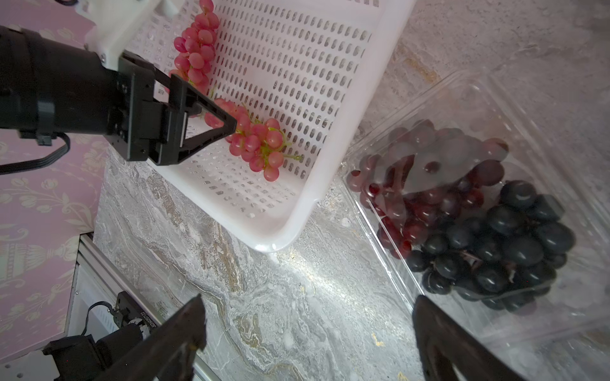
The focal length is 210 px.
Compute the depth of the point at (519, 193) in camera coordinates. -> roughly 14.3 cm
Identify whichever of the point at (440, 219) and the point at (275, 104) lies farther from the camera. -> the point at (275, 104)
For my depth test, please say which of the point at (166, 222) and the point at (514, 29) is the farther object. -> the point at (166, 222)
